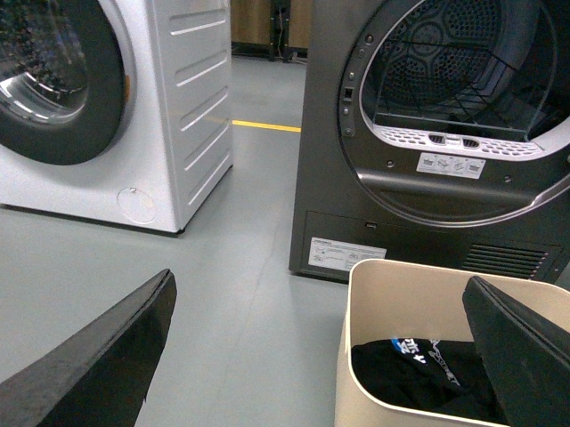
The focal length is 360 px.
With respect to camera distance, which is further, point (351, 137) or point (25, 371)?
point (351, 137)

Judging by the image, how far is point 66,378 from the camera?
6.2cm

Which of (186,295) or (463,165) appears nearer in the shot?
(463,165)

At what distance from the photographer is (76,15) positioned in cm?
67.9

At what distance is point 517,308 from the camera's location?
8.3cm

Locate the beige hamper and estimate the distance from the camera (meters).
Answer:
[401,303], 0.632 meters

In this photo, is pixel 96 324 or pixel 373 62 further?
pixel 373 62

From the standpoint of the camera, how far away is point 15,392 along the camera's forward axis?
0.187 feet

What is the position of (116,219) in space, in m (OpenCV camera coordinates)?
(-0.474, 0.001, 0.998)

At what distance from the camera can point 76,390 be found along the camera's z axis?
2.40 inches

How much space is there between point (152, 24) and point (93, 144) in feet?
0.994

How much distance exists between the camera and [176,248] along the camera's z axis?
3.173 feet

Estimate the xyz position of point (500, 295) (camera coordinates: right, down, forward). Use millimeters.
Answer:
(54, 19, 88)

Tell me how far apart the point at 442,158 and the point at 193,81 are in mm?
643

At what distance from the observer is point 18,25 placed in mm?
804

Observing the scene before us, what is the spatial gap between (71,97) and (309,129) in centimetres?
59.4

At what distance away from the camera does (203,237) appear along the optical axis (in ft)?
3.351

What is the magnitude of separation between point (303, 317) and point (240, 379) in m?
0.199
